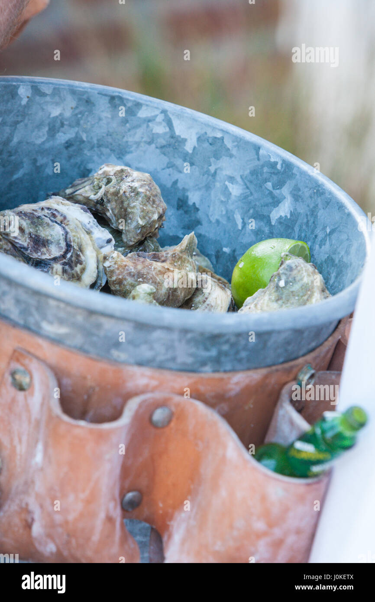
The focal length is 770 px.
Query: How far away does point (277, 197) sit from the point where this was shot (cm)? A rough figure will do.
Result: 63 centimetres
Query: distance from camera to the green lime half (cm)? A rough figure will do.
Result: 59 centimetres
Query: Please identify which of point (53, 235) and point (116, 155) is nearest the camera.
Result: Point (53, 235)
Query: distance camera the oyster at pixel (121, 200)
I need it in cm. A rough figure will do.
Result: 63 centimetres
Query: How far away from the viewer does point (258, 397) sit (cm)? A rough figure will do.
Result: 48 centimetres
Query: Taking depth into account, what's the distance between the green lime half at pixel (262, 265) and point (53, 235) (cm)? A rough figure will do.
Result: 16 centimetres
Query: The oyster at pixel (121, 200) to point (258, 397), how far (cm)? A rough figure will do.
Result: 23 centimetres
